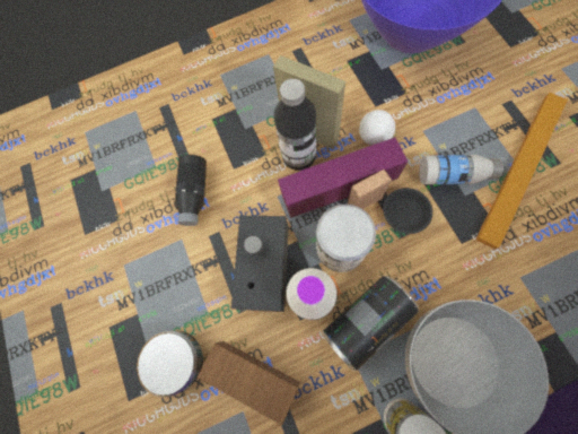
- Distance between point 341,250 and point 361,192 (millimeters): 97 millimetres
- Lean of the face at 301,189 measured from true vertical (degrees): 90°
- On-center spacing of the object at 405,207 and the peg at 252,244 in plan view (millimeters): 237 millimetres
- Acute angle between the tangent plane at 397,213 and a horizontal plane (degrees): 0°
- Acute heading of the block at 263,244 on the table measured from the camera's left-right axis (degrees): 87°
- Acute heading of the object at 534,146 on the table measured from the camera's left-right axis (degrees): 58°
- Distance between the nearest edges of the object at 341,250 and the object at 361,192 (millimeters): 23 millimetres
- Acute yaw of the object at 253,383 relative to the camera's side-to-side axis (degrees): 25°
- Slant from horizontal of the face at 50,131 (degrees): 0°
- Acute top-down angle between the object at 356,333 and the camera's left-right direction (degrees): 41°
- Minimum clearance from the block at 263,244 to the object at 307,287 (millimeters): 11 millimetres
